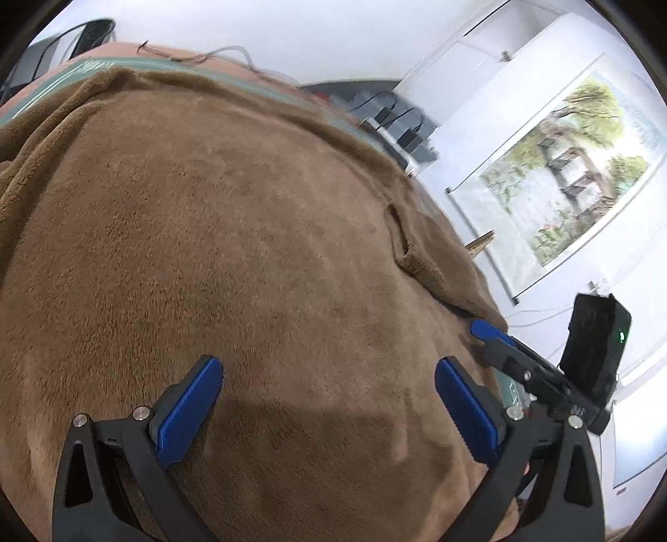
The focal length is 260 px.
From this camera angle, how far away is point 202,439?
82 mm

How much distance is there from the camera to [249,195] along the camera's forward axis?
6.74 inches

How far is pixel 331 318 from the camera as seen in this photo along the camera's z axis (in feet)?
0.52

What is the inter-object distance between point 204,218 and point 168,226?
2.4cm

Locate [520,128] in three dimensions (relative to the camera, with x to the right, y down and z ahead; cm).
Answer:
(113.0, -91.7, 97.1)

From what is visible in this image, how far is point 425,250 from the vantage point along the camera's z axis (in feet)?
0.87

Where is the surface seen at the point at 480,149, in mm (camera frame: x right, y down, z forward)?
(938, -835, 1214)

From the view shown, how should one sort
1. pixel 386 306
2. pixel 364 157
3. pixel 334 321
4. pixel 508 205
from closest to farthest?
pixel 334 321, pixel 386 306, pixel 364 157, pixel 508 205

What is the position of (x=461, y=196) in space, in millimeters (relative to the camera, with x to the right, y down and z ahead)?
(811, -537, 1344)

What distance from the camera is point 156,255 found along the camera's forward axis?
0.360ft

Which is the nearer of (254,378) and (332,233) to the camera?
(254,378)

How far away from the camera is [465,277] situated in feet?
0.97

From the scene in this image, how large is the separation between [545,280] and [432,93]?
5.338 ft

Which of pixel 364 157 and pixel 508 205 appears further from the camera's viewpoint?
pixel 508 205

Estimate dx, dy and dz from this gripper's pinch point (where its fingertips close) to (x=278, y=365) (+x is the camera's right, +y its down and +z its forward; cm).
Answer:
(-2.5, 0.6, -0.8)

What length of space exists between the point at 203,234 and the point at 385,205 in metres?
0.24

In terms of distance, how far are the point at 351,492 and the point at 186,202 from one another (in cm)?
19.3

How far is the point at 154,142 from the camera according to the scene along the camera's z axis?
0.470 ft

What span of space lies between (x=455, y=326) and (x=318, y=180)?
8.55 inches

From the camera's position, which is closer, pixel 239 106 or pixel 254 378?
pixel 254 378

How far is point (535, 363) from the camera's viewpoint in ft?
0.43

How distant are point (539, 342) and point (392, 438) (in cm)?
131.8

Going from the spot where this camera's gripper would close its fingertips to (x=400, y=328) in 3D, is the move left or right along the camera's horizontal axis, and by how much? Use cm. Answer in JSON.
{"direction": "right", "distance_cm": 5.7}

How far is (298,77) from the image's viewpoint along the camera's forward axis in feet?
4.95

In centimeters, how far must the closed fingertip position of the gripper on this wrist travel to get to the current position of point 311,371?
1.5

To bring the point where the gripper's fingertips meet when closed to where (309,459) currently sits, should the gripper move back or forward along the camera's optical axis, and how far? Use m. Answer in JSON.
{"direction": "back", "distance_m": 0.027}

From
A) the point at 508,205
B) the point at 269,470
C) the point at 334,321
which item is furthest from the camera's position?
the point at 508,205
